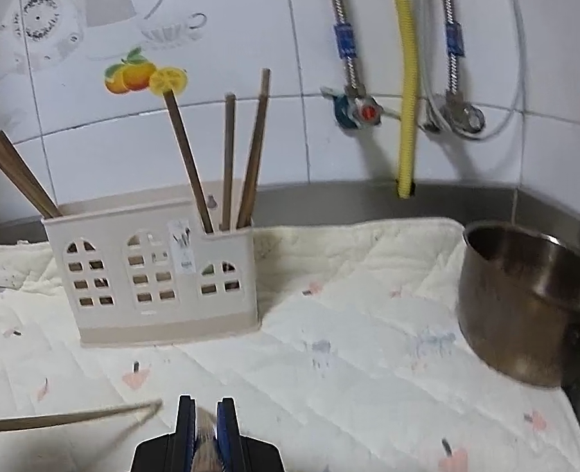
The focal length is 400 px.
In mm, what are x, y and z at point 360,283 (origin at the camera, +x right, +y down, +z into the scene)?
(84, 54, 467)

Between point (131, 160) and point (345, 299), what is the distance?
30.7 centimetres

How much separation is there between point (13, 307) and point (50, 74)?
1.035ft

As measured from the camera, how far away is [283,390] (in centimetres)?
30.5

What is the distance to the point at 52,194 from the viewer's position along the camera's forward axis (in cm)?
45.8

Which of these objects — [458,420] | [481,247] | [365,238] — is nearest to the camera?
[458,420]

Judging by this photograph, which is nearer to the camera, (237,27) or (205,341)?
(205,341)

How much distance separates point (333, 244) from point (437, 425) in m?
0.26

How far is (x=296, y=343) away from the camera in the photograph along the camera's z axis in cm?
36.6

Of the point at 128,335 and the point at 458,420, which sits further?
the point at 128,335

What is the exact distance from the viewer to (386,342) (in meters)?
0.36

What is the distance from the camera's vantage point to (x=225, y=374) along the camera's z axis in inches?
12.72

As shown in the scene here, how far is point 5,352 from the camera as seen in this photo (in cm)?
34.0

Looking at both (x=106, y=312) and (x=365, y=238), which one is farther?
(x=365, y=238)

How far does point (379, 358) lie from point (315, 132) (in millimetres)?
276

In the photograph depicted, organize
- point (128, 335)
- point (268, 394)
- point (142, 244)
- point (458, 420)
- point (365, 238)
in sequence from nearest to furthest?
1. point (458, 420)
2. point (268, 394)
3. point (142, 244)
4. point (128, 335)
5. point (365, 238)

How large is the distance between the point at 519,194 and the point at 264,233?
0.37 metres

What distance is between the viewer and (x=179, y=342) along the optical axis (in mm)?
366

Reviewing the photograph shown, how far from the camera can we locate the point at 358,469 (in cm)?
22.6

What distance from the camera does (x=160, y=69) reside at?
1.406ft

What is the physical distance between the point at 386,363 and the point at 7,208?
1.705 ft

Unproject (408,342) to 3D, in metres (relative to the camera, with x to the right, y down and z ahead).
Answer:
(0.117, 0.097, 0.362)

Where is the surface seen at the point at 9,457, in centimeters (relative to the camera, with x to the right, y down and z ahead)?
(-21.2, 16.7, 21.2)
